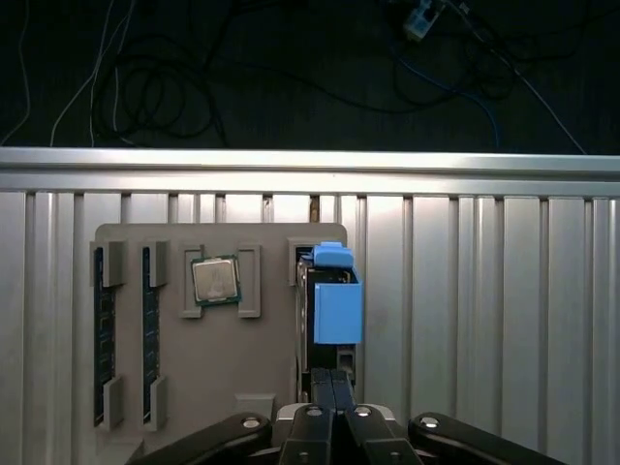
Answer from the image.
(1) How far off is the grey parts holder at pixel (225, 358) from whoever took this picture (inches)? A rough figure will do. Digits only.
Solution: 12
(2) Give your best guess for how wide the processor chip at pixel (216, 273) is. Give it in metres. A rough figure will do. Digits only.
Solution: 0.03
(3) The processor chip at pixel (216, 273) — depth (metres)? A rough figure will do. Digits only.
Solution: 0.30
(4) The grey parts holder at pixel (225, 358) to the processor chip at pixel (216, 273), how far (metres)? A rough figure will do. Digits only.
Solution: 0.07
